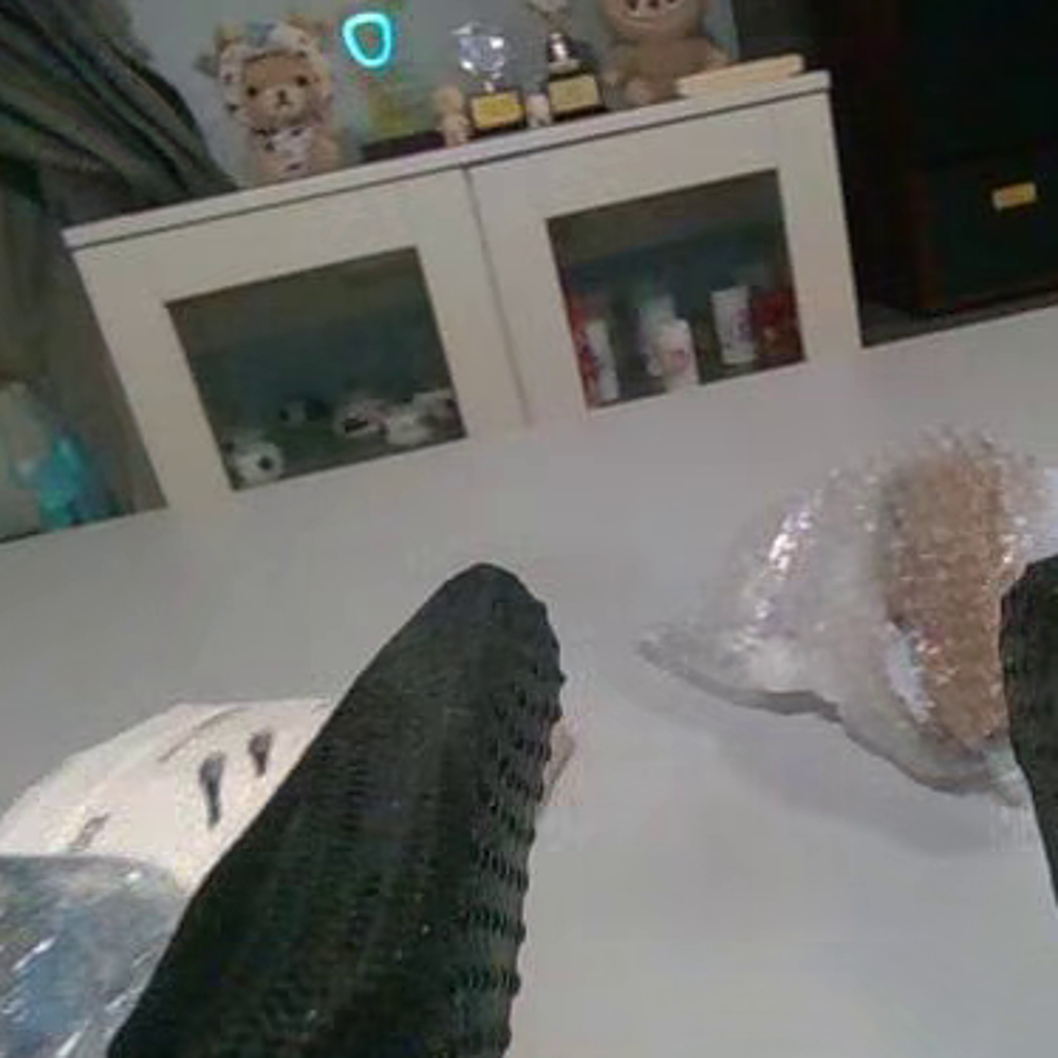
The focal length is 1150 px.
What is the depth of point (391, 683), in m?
0.079
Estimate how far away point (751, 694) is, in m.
0.368
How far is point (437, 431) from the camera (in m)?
1.152
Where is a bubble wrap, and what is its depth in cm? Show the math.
Position in the image: (858, 603)
Edges: (837, 716), (961, 434)
Span in the image = sqrt((961 - 837)^2 + (716 - 434)^2) = 308 px
Real span: about 8.9 cm
Depth = focal length * real span / span in the image = 1150 * 8.9 / 308 = 33.2 cm
